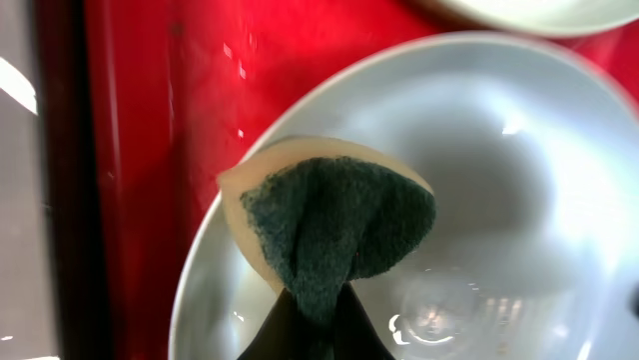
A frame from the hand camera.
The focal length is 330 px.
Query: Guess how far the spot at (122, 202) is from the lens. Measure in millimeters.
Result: It's 90 millimeters away.
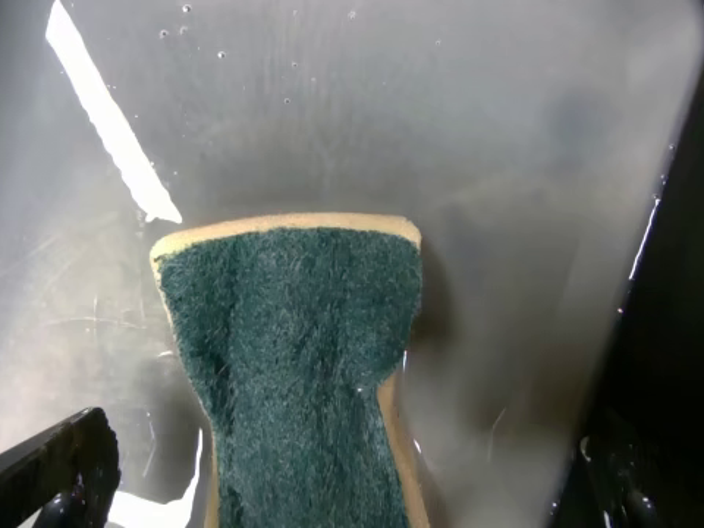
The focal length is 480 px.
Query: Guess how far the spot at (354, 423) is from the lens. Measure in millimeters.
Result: It's 94 millimeters away.
